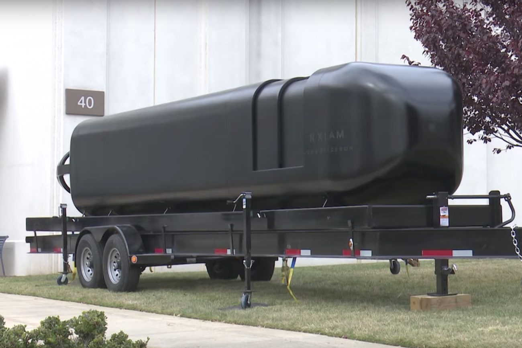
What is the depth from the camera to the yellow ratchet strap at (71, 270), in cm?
1596.9
